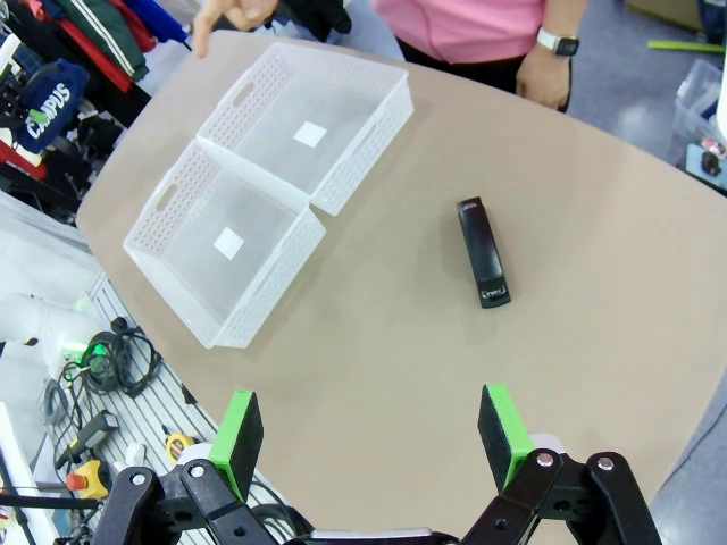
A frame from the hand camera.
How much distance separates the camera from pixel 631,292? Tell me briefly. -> Roughly 37.7 cm from the viewpoint.
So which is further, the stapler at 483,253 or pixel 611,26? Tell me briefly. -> Looks like pixel 611,26.
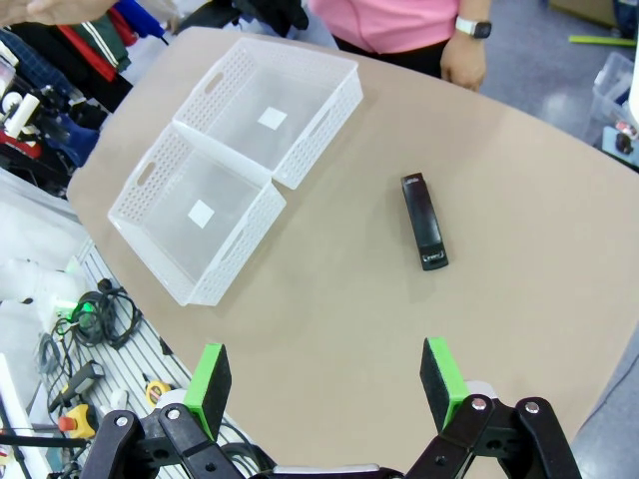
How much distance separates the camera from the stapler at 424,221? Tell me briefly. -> Roughly 41.2 cm from the viewpoint.
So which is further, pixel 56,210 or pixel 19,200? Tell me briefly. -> Looks like pixel 56,210.
